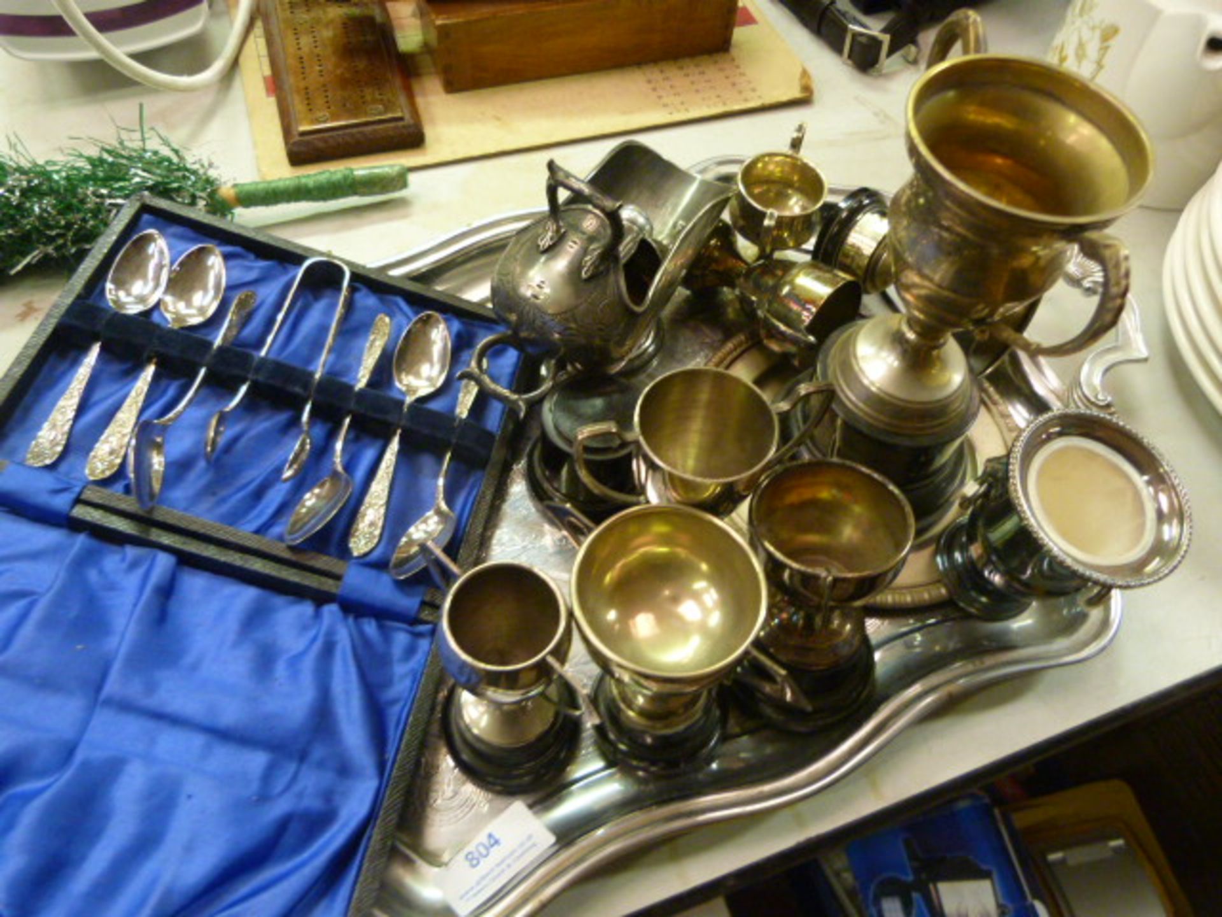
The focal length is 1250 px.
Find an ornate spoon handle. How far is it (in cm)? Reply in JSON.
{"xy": [374, 504], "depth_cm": 55.8}
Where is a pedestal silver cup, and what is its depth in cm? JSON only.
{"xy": [981, 248], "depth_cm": 45.8}
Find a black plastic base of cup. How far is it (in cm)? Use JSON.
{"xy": [820, 696], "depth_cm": 52.5}
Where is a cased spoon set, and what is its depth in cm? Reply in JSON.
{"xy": [198, 307], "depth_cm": 60.5}
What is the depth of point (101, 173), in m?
0.661
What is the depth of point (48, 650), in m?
0.499
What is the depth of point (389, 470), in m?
0.570
